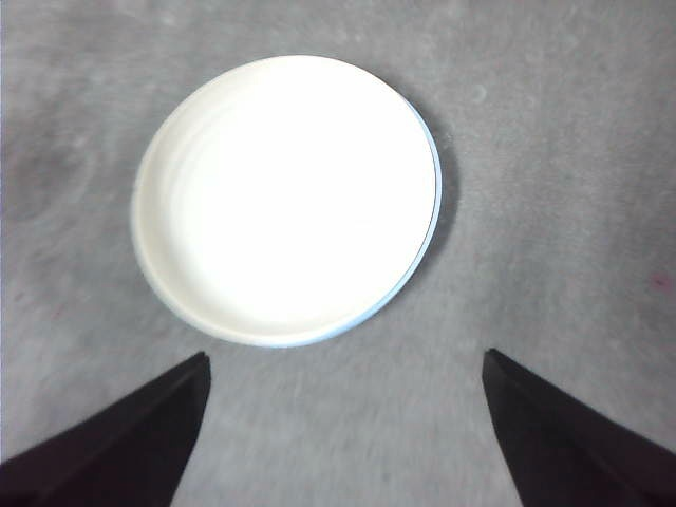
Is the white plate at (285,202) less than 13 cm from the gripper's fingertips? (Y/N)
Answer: N.
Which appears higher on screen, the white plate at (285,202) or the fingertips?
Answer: The white plate at (285,202).
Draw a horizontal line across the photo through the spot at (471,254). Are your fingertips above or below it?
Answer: Below.
